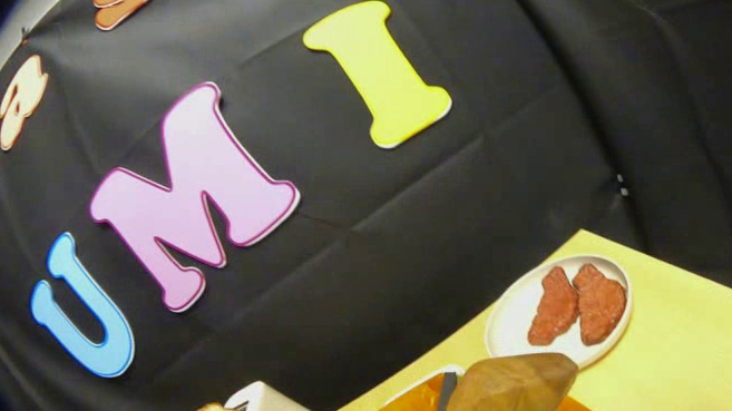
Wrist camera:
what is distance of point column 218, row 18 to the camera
It's about 55.1cm away.

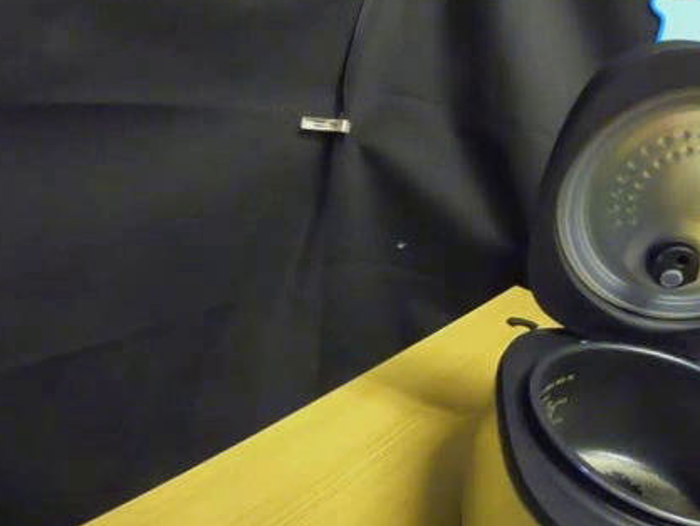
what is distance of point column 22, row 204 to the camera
It's about 57.2cm away.

